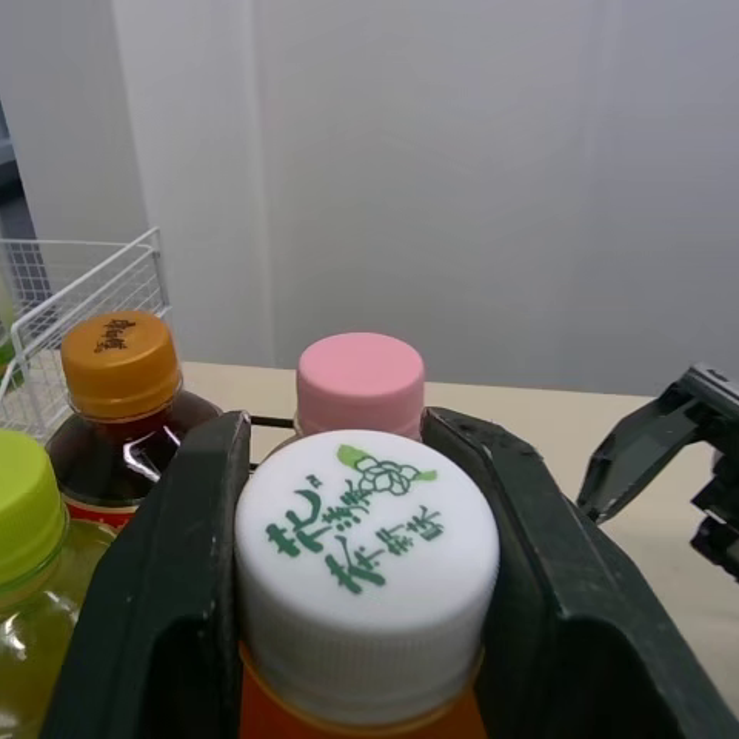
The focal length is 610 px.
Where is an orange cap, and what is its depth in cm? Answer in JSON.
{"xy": [117, 354], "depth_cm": 16.1}
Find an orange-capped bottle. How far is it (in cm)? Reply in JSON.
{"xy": [110, 453], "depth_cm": 16.8}
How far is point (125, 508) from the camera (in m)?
0.164
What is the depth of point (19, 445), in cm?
12.3
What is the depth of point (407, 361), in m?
0.112
